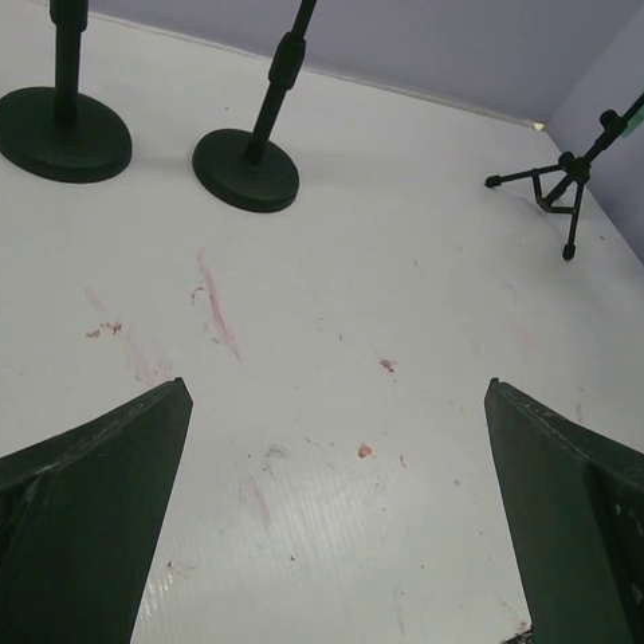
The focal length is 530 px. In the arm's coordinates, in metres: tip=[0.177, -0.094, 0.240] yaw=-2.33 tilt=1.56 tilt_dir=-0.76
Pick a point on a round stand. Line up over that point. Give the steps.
Round stand: pixel (89, 153)
Where the gripper would land: (187, 583)
Gap right in the picture ≈ -0.154 m
Gap up in the picture ≈ 0.322 m
Picture right, in the arm's axes = (cos(yaw), sin(yaw)) = (cos(-2.33), sin(-2.33)) = (-0.688, -0.725)
Picture up, in the arm's axes = (-sin(yaw), cos(yaw)) = (0.725, -0.688)
Move = gap right × picture right + gap up × picture up = -0.154 × (-0.688, -0.725) + 0.322 × (0.725, -0.688) = (0.339, -0.110) m
Target = tip + move = (0.177, -0.094) + (0.339, -0.110) = (0.516, -0.204) m
Length of the move = √(0.339² + (-0.110)²) = 0.356 m
Lined up to begin with (within 0.02 m)? 0.356 ≥ 0.02, so no
